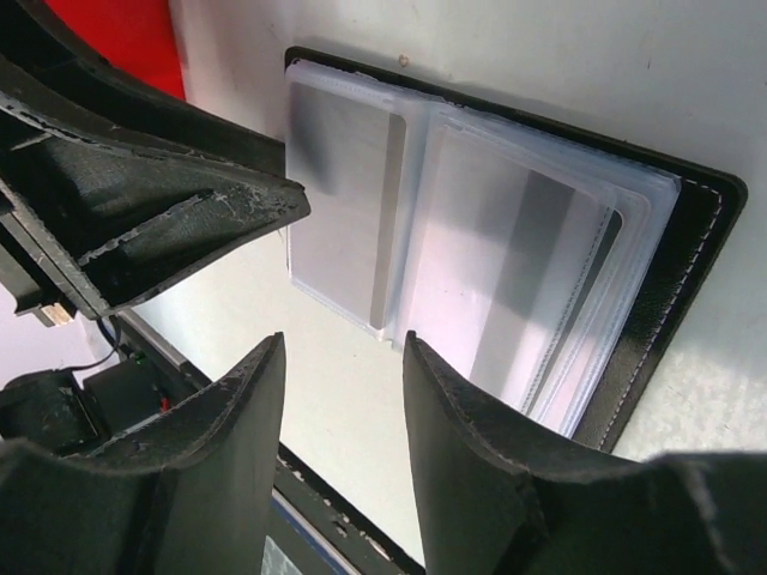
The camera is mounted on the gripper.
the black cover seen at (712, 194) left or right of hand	Right
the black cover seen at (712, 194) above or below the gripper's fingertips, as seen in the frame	Above
